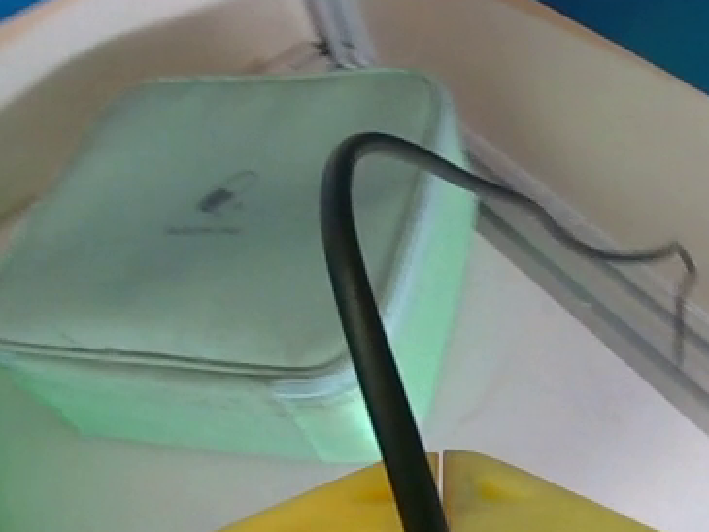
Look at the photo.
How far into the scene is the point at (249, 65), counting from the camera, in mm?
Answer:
Around 714 millimeters
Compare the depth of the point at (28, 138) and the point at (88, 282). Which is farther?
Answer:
The point at (28, 138)
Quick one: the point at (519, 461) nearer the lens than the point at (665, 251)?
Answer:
Yep
